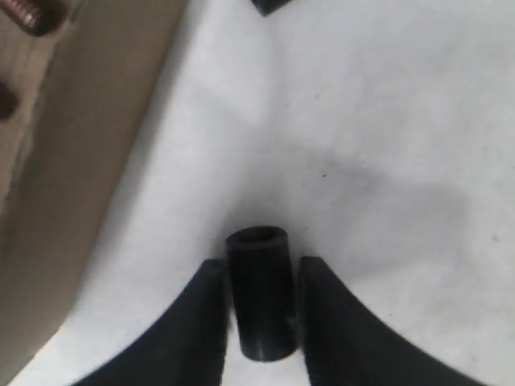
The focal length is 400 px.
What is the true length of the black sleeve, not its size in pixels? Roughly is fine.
4 centimetres or so.
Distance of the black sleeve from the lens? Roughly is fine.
It's about 11 centimetres away.
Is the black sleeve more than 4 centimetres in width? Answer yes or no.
No.
